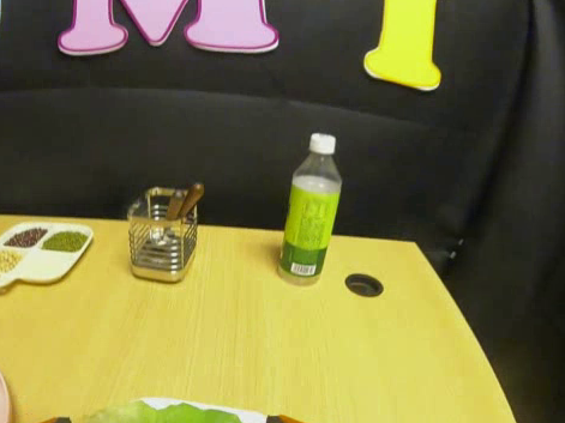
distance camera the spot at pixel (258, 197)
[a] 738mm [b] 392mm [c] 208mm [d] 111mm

[a] 738mm

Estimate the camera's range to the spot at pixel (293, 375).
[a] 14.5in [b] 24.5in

[a] 14.5in

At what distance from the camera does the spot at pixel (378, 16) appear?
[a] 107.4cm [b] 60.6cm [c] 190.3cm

[b] 60.6cm

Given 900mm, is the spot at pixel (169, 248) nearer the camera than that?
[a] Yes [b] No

[a] Yes

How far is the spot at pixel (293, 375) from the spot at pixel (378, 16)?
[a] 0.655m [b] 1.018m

[a] 0.655m

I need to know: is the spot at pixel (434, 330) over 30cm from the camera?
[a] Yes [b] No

[a] Yes

